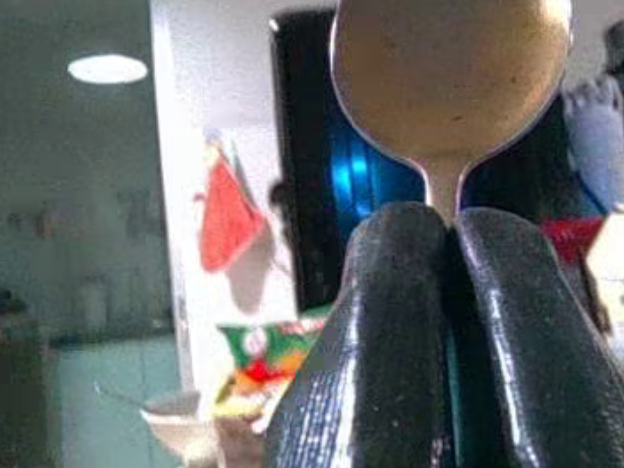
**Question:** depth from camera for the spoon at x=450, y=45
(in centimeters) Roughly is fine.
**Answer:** 13

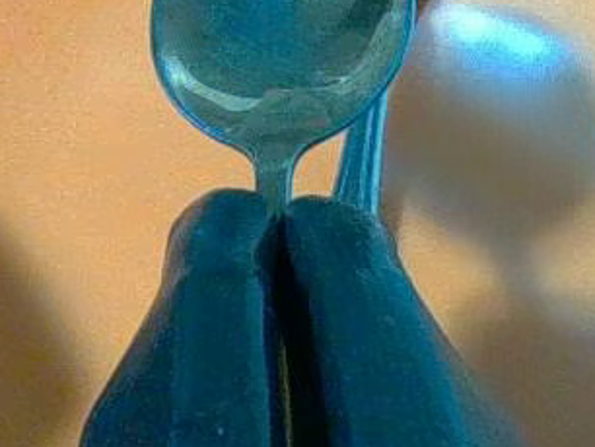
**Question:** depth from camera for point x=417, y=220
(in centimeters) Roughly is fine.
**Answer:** 17

